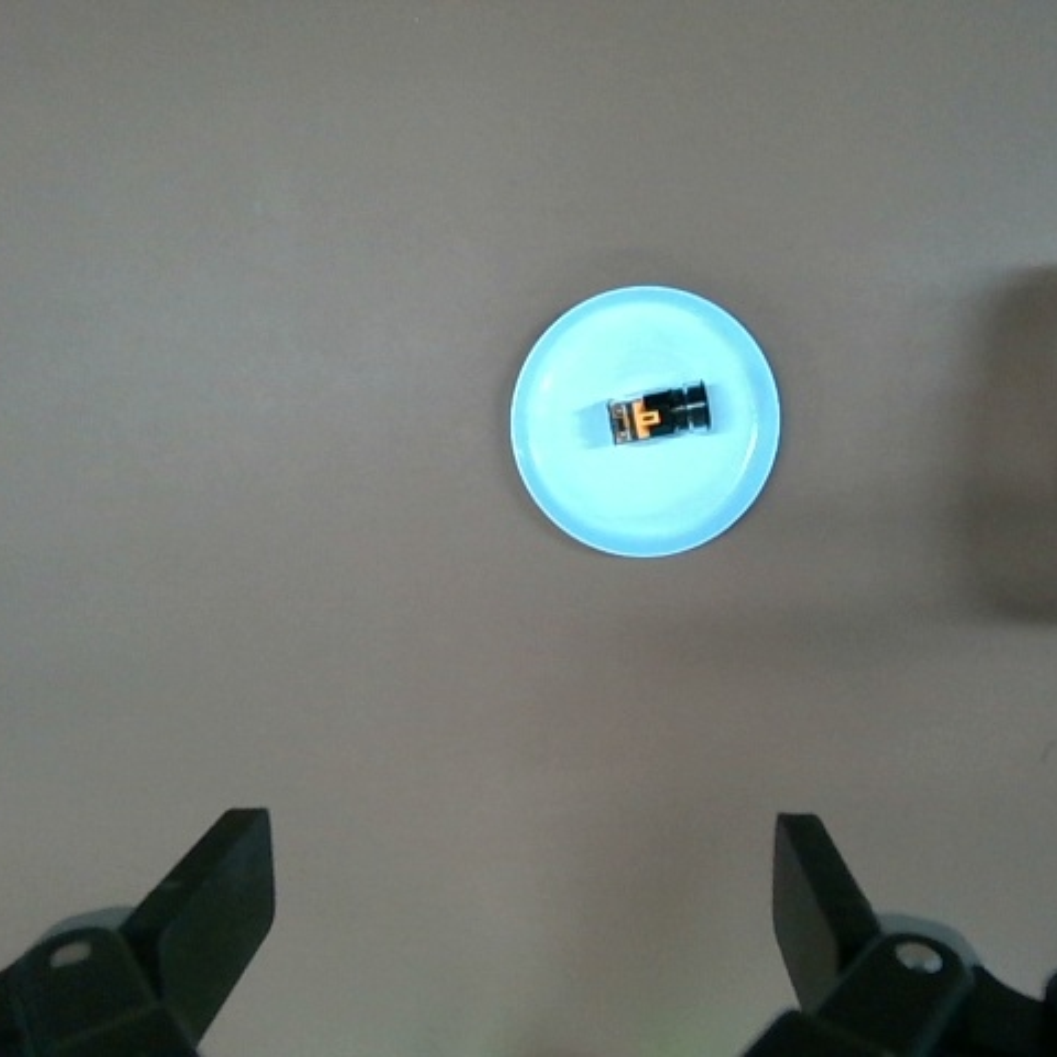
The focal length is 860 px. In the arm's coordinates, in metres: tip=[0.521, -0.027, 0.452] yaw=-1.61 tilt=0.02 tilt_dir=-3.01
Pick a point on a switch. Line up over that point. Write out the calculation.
Switch: at (655, 415)
Spot straight below the gripper: (561, 556)
Error right in the image ~ 0.064 m
Error up in the image ~ 0.099 m
Image right, in the arm's axes = (cos(yaw), sin(yaw)) = (cos(-1.61), sin(-1.61)) = (-0.039, -0.999)
Image up, in the arm's axes = (-sin(yaw), cos(yaw)) = (0.999, -0.039)
Move = error right * image right + error up * image up = 0.064 * (-0.039, -0.999) + 0.099 * (0.999, -0.039) = (0.096, -0.068) m
Target = tip + move = (0.521, -0.027) + (0.096, -0.068) = (0.617, -0.095) m
Length of the move = sqrt(0.096**2 + (-0.068)**2) = 0.118 m
Lined up to begin with (within 0.02 m)? 0.118 >= 0.02, so no
